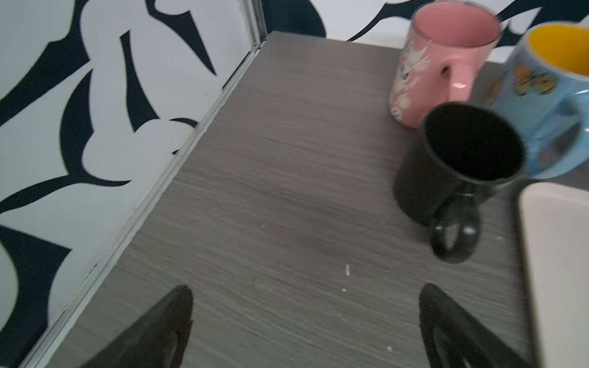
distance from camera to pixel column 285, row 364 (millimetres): 212
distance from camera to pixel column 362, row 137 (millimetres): 315
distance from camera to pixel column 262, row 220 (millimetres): 273
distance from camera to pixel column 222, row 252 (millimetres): 261
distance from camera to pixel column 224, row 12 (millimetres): 415
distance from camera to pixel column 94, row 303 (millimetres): 249
